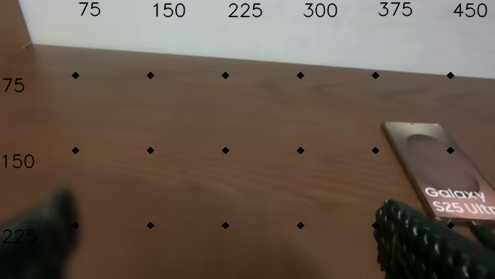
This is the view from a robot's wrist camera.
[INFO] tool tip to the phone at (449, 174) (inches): 13.4
